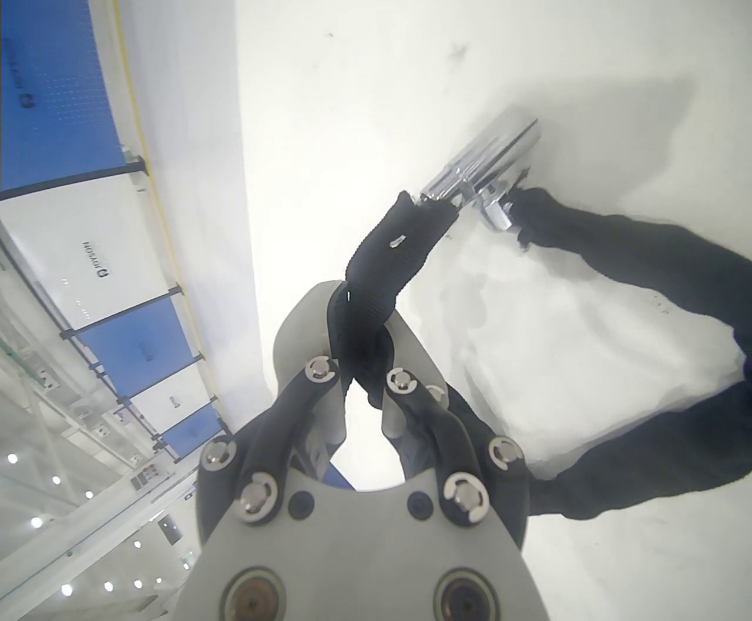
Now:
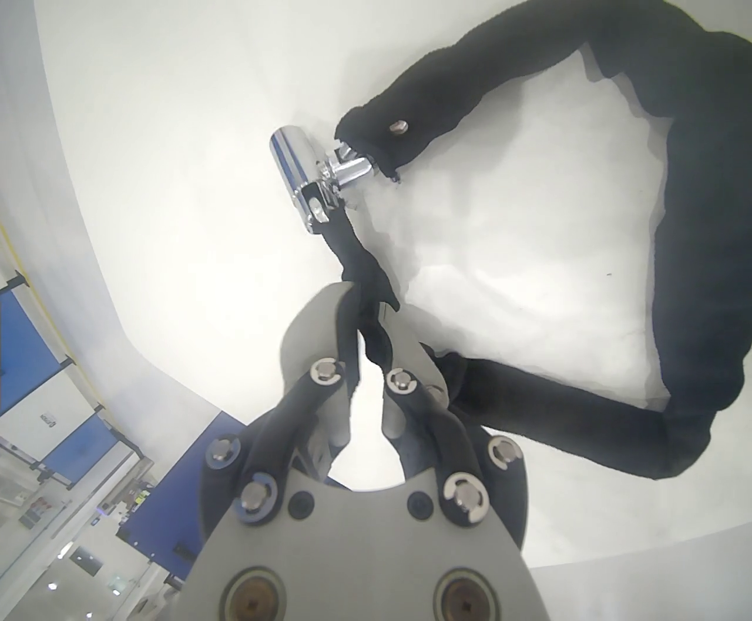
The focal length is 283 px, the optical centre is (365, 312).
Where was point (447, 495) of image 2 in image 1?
on the gripper
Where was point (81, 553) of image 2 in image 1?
[168, 521]
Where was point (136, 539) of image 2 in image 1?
hidden
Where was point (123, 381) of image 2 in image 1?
[236, 381]
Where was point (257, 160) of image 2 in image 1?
hidden
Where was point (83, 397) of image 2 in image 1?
[204, 387]
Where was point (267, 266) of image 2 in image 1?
hidden
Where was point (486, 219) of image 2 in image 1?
[542, 412]
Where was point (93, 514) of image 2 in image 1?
[188, 490]
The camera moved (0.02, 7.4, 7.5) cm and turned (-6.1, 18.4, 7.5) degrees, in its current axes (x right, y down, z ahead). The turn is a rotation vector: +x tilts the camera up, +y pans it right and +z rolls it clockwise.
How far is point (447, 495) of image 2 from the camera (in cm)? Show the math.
Same point in image 1: it moves with the camera, so can't triangulate
Estimated depth: about 6.1 cm
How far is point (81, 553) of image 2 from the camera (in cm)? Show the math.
Same point in image 1: (168, 521)
Lens distortion: too large to triangulate
Estimated depth: about 363.7 cm
